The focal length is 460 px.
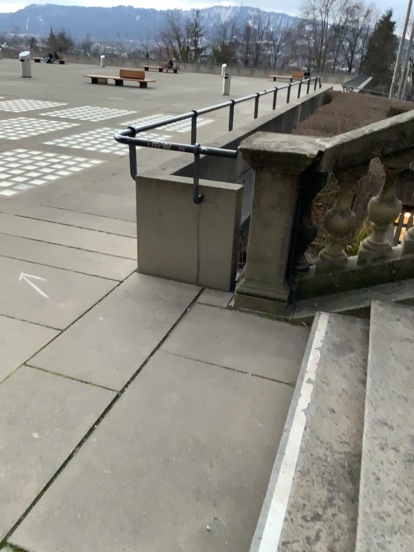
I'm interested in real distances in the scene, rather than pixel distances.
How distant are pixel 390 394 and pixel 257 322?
47.0 inches

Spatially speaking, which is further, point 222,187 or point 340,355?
point 222,187

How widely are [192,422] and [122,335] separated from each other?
2.79 ft

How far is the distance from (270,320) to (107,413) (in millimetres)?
1349

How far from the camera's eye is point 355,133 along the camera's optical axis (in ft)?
9.03

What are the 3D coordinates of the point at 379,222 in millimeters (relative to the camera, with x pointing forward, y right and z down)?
(3011, 1119, -349)

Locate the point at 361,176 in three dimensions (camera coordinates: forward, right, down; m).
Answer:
(2.93, 0.98, -0.63)

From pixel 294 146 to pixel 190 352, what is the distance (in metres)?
1.38

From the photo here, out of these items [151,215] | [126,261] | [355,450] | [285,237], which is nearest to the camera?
[355,450]

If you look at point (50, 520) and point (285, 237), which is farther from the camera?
point (285, 237)

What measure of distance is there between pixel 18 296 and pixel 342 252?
89.1 inches

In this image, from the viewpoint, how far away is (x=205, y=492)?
191 cm

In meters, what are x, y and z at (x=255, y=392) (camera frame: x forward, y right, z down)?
(2.49, 0.26, 0.62)

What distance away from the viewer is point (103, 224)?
455 centimetres

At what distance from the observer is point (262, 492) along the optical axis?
6.29 feet

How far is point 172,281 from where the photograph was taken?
358 cm

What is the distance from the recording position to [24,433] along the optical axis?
2.12 meters

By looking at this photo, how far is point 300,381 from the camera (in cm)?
240

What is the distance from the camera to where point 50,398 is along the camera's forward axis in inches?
91.6

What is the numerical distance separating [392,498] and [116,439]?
1.17m

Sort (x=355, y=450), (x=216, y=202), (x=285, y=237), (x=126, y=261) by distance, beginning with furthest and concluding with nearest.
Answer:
(x=126, y=261), (x=216, y=202), (x=285, y=237), (x=355, y=450)

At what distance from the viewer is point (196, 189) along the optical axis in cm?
323

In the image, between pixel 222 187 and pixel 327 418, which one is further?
pixel 222 187
